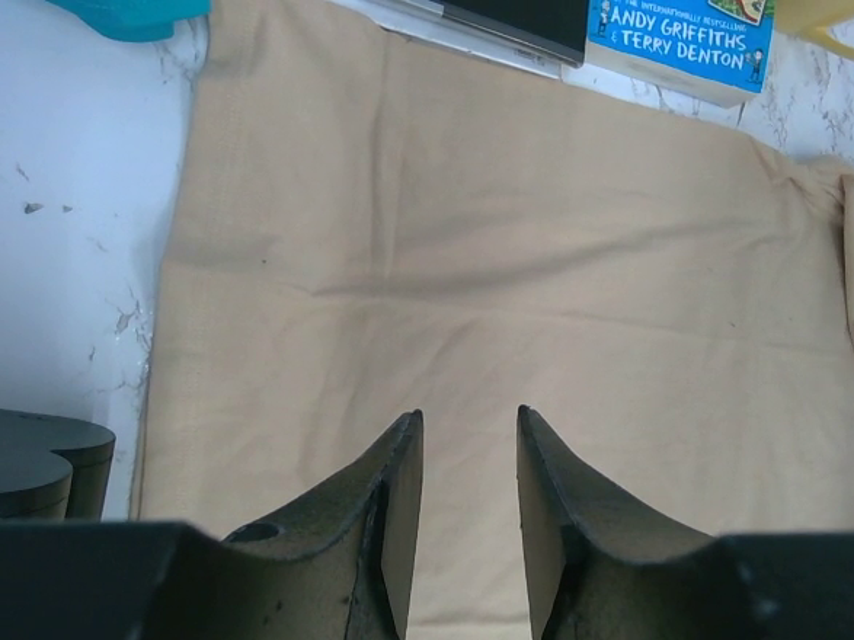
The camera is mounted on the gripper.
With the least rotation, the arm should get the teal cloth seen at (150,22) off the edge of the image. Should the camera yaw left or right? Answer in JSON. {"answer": "right"}
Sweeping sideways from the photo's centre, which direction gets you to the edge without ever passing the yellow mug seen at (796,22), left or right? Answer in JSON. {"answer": "left"}
